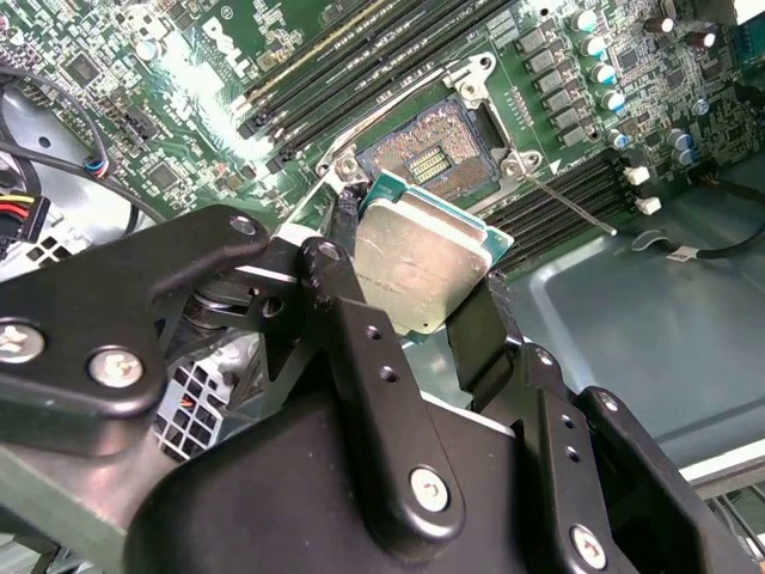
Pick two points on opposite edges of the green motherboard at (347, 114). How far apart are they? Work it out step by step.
Actual span ≈ 33.1 cm
Edges: (93, 114), (752, 114)
Span in the image = 752 − 93 = 659 px
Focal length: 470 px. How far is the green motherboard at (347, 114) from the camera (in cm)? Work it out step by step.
Depth = focal length × actual span / span in the image = 470 × 33.1 / 659 = 23.6 cm
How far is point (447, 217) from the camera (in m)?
0.143
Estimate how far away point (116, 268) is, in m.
0.078
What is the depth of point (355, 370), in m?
0.077
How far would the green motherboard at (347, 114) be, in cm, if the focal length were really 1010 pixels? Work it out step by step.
Depth = focal length × actual span / span in the image = 1010 × 33.1 / 659 = 50.7 cm
